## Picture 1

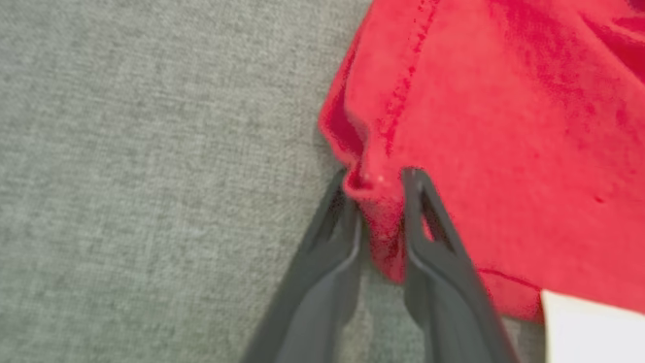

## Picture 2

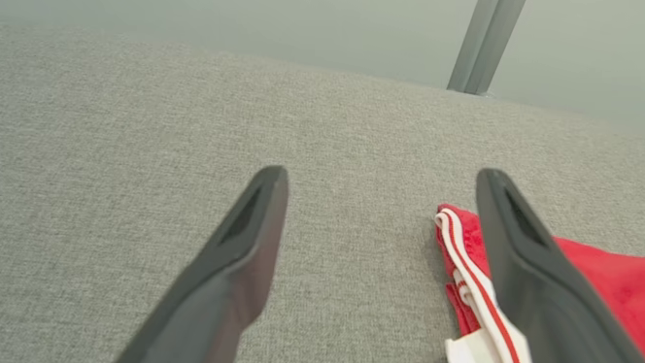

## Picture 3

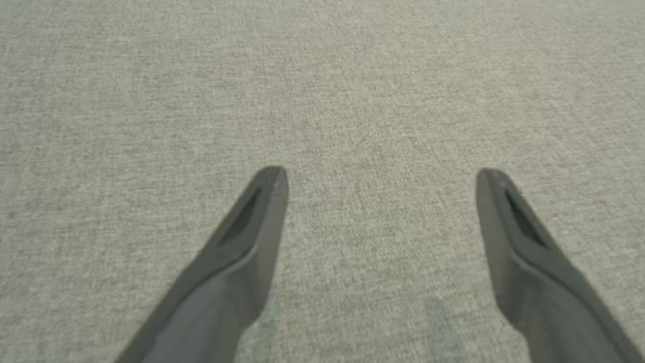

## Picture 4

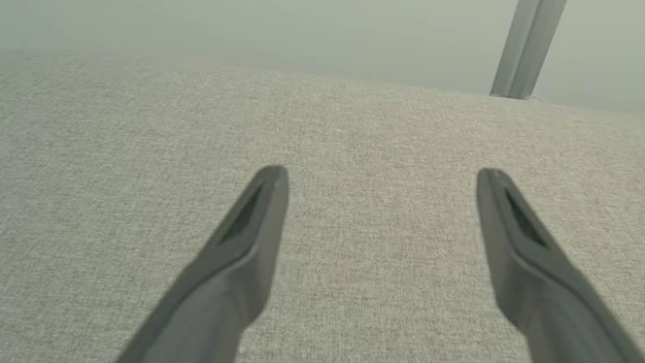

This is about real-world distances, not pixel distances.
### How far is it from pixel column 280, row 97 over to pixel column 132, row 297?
21.4 cm

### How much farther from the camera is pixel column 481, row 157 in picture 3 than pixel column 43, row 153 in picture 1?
7.6 cm

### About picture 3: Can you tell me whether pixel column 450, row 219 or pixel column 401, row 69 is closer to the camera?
pixel column 450, row 219

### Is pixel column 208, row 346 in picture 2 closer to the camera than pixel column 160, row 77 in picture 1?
yes

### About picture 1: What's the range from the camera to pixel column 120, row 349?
8.6 cm

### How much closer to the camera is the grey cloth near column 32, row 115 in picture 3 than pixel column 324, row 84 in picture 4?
25.5 cm

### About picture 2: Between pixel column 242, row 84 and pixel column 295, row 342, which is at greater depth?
pixel column 242, row 84

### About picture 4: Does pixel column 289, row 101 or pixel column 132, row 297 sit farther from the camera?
pixel column 289, row 101

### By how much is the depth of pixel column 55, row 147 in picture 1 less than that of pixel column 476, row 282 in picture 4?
14.3 cm

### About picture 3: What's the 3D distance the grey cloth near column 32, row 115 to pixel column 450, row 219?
14.8 cm

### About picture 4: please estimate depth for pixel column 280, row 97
38.9 cm

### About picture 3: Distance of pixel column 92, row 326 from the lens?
12.0 cm

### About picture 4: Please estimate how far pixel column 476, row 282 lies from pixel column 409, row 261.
3.6 cm

